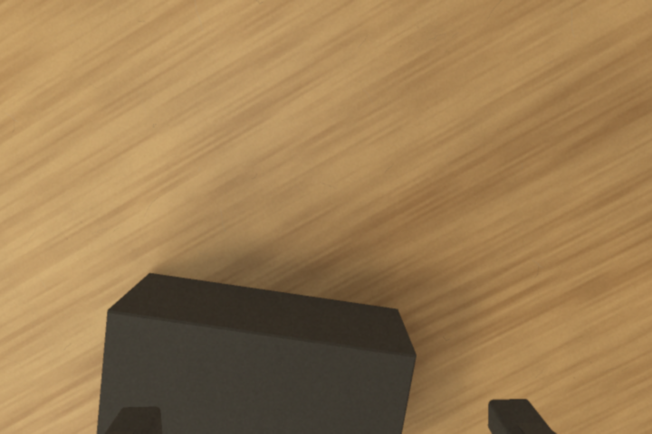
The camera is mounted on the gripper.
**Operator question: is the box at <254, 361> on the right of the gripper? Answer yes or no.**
no

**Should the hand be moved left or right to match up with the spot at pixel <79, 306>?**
Left, I think.

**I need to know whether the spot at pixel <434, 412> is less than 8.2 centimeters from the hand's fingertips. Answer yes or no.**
no

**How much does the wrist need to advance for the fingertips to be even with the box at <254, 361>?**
Estimated 8.2 centimeters.

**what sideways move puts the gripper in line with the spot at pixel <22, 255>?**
14.0 centimeters to the left, approximately.

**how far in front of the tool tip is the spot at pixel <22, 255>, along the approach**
Around 13.7 centimeters forward.

